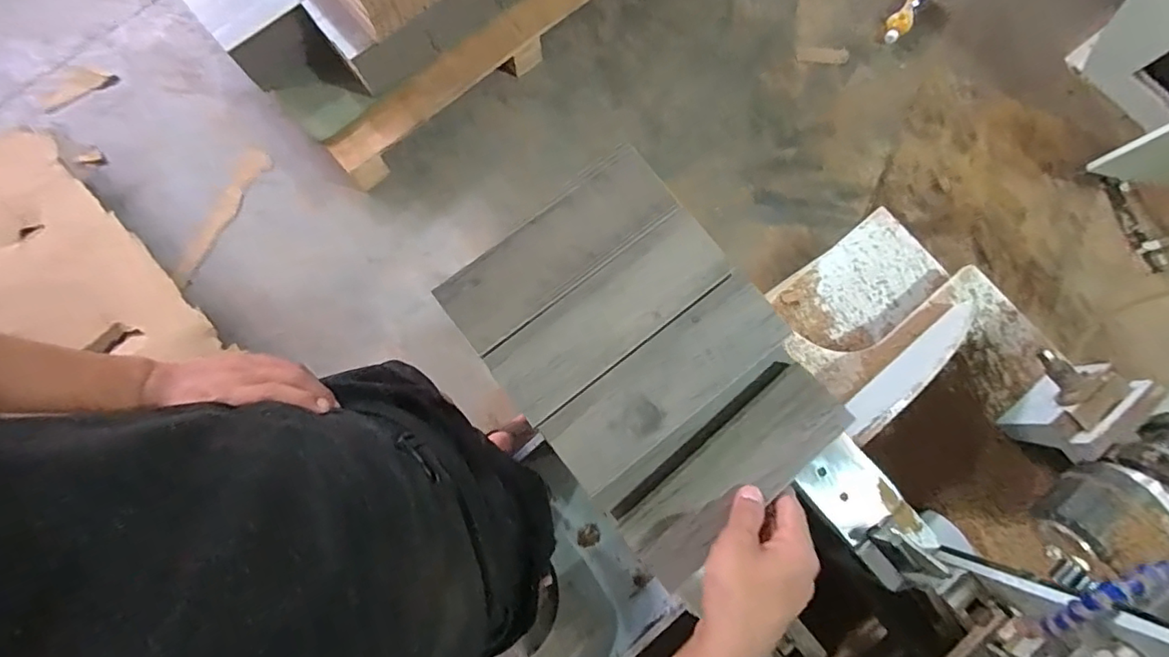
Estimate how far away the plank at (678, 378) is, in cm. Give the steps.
Endpoints: (570, 470), (772, 309)
Physical size ≈ 20.2 cm
Size in the image = √((772 - 570)² + (470 - 309)²) = 258 px
Focal length ≈ 550 px
Depth = focal length · physical size / size in the image = 550 · 20.2 / 258 = 43.1 cm
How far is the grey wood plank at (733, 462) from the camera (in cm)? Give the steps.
Endpoints: (817, 379), (648, 571)
Physical size ≈ 20.7 cm
Size in the image = √((817 - 648)² + (571 - 379)²) = 256 px
Depth = focal length · physical size / size in the image = 550 · 20.7 / 256 = 44.5 cm
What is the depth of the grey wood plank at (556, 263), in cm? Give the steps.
Endpoints: (457, 327), (657, 174)
Physical size ≈ 20.1 cm
Size in the image = √((657 - 457)² + (327 - 174)²) = 252 px
Depth = focal length · physical size / size in the image = 550 · 20.1 / 252 = 43.9 cm
